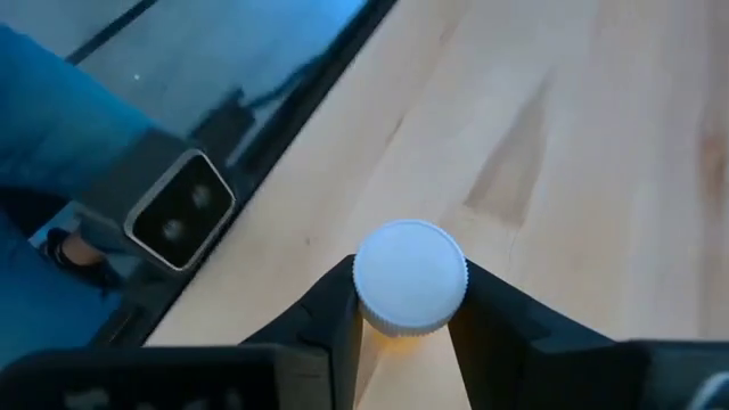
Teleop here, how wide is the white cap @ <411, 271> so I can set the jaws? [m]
0.026
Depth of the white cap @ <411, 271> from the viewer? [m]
0.086
